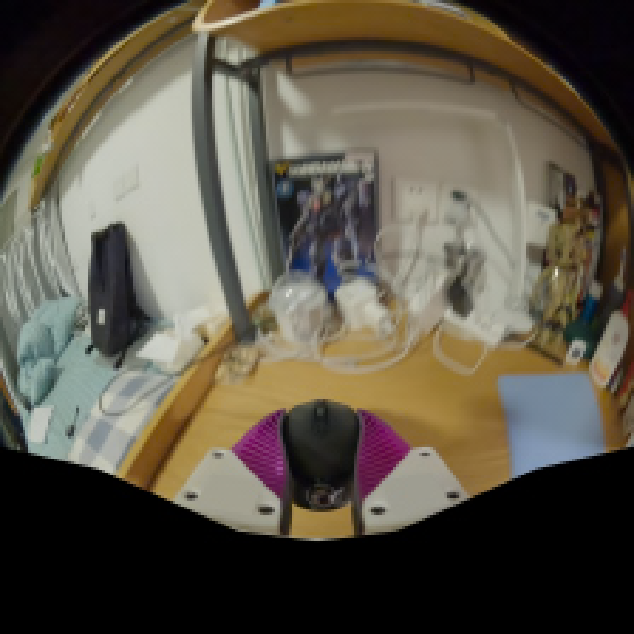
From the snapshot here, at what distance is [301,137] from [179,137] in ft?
1.17

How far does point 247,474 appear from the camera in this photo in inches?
3.23

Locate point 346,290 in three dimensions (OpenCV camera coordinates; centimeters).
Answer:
(5.3, -4.8, 44.8)

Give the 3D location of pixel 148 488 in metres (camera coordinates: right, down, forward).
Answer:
(-0.226, 0.230, 0.201)

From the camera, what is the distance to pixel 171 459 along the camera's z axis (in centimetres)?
24.7

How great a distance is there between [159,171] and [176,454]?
2.345 ft

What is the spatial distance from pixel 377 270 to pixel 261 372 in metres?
0.28

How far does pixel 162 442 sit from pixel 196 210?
0.56 m

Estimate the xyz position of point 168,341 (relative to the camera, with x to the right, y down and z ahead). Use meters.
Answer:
(-0.366, 0.061, 0.528)

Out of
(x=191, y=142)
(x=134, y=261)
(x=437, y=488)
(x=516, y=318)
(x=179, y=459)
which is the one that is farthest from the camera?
(x=134, y=261)

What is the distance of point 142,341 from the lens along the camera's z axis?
719mm

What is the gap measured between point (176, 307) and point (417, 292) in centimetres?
78.0

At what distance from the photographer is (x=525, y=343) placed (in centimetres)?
33.6

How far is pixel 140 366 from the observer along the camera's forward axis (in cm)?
55.8

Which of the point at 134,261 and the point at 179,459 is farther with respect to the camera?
the point at 134,261

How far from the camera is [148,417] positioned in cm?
32.2

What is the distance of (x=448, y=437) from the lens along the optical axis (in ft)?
0.80

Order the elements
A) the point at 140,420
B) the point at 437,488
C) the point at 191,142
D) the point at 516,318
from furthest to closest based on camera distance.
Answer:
the point at 191,142
the point at 516,318
the point at 140,420
the point at 437,488

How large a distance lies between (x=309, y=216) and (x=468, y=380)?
382mm

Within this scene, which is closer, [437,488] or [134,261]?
[437,488]

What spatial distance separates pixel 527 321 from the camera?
36.8 centimetres

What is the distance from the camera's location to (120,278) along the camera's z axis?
0.65 metres

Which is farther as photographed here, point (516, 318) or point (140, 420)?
point (516, 318)
